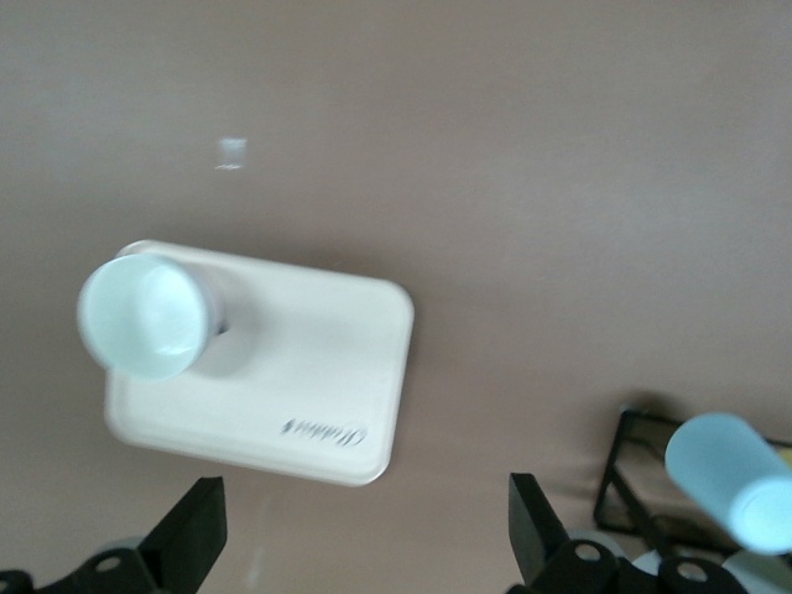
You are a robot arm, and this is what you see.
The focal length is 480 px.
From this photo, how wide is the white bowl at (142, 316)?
around 4.8 inches
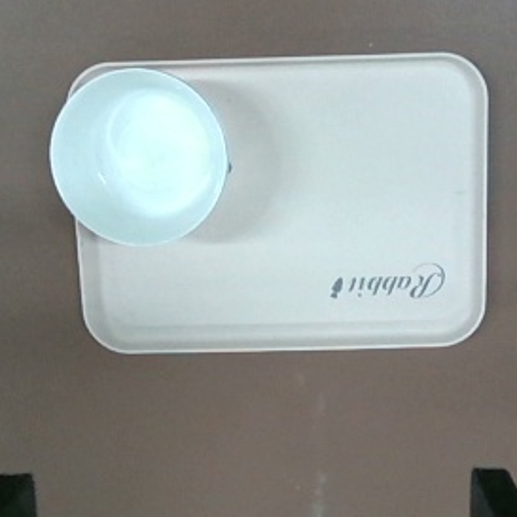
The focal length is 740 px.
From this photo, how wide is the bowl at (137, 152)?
around 4.6 inches
